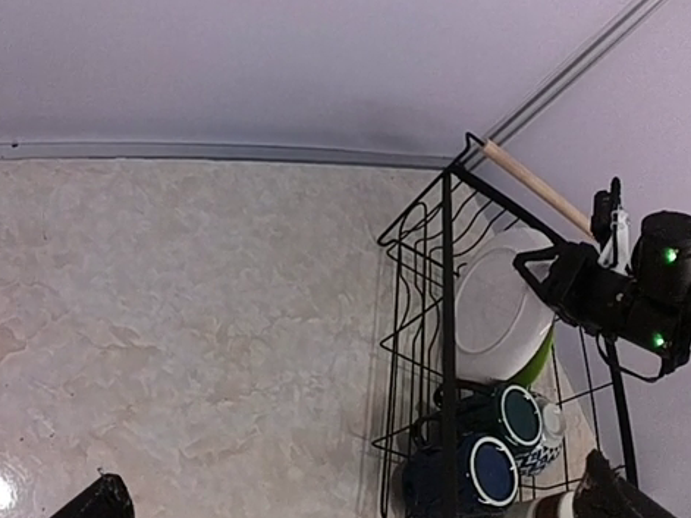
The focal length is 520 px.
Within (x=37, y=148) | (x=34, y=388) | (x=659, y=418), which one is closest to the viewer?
(x=34, y=388)

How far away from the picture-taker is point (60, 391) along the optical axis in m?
0.37

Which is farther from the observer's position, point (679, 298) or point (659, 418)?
point (659, 418)

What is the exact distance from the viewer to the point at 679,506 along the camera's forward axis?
2.308 feet

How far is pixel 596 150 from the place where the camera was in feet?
2.67

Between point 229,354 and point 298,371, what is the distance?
0.247 feet

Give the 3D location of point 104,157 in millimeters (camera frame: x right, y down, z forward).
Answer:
(-262, -109, 517)

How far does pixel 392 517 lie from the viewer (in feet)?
1.60

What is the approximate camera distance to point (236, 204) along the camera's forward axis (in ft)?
1.92

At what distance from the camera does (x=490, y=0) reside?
58.5 centimetres

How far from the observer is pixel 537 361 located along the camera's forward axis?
1.853ft

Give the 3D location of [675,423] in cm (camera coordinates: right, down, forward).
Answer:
(55.3, 27.9, 72.0)

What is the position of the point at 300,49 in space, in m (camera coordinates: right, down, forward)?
(-0.051, -0.233, 0.543)

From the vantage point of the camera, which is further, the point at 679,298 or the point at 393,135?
the point at 393,135

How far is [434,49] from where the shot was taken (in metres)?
0.64

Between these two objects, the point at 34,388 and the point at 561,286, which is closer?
the point at 34,388

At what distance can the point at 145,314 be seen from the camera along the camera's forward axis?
45.4cm

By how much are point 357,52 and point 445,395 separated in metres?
0.41

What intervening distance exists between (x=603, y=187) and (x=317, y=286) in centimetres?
54.5

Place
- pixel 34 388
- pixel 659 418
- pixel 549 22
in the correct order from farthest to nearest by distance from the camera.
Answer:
pixel 659 418 > pixel 549 22 > pixel 34 388

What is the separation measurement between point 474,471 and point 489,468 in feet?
0.07

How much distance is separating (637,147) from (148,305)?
766 mm

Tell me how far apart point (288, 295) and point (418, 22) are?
0.36 m
